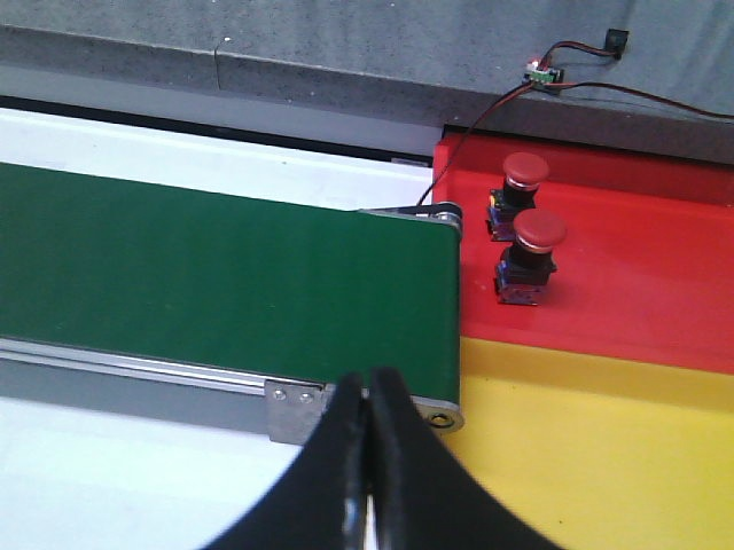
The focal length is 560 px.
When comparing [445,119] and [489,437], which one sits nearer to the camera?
[489,437]

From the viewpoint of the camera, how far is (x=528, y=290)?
44.5cm

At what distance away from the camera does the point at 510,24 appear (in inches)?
23.96

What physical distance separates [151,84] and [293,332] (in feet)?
1.125

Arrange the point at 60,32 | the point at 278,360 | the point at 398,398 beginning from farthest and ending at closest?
1. the point at 60,32
2. the point at 278,360
3. the point at 398,398

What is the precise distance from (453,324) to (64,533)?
0.835 feet

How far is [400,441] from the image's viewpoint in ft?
0.282

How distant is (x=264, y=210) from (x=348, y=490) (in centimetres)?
35.4

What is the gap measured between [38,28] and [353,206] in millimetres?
336

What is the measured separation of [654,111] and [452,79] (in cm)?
17.9

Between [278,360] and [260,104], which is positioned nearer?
[278,360]

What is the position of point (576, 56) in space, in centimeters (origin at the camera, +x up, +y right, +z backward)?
(20.3, 21.1, -56.4)

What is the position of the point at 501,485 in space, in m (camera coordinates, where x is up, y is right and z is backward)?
(-0.140, 0.086, -0.355)

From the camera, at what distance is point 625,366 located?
391 millimetres

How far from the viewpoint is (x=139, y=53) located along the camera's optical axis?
0.527 meters

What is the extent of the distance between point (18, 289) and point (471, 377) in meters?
0.303

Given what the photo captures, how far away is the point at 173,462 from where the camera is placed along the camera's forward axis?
354 millimetres

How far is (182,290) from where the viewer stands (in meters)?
0.358

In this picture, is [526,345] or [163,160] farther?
[163,160]

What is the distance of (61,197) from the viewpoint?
40.6 centimetres

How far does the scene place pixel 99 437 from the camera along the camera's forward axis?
361 millimetres

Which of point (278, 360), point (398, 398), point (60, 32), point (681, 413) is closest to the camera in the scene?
point (398, 398)

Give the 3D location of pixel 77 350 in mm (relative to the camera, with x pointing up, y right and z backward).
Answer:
(-50, -163, -325)
